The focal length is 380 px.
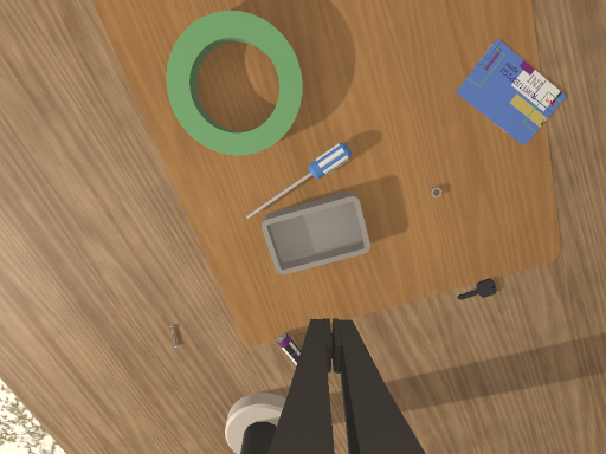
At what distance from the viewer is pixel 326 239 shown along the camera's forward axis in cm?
38.5

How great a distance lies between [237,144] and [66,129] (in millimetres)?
166

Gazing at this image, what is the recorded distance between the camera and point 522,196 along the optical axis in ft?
1.228

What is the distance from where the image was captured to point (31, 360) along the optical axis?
43.6 centimetres

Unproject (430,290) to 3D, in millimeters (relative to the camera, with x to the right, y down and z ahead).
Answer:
(137, 68, 407)

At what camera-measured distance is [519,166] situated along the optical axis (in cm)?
36.4

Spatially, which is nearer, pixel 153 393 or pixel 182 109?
pixel 182 109

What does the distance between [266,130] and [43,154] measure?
22.0 centimetres

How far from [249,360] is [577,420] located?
0.410 m

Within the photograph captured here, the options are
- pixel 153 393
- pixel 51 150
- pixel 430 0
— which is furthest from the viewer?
pixel 153 393

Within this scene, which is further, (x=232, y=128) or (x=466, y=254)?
(x=466, y=254)

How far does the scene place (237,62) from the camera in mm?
335

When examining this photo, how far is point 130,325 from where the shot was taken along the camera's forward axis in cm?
42.2

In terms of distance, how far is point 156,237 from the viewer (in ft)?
1.274

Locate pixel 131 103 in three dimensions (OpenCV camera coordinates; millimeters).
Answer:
(-157, -114, 347)

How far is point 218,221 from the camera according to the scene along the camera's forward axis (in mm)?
382

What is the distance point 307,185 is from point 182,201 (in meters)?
0.125
